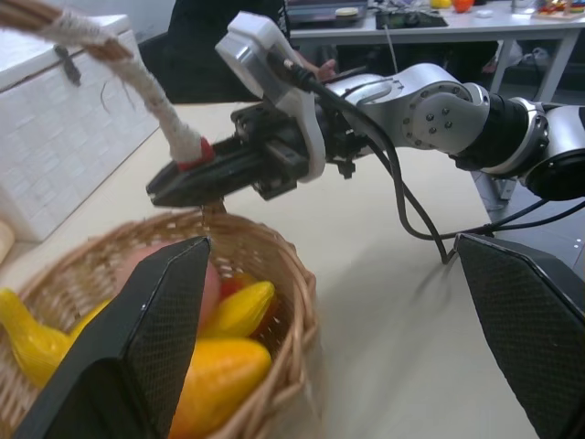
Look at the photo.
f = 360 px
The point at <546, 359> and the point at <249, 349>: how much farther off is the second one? 14.2 centimetres
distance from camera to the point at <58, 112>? 46.7 centimetres
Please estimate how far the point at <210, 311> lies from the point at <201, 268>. 16.1 centimetres
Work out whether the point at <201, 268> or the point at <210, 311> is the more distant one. The point at <210, 311>
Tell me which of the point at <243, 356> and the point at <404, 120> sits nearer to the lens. The point at <243, 356>
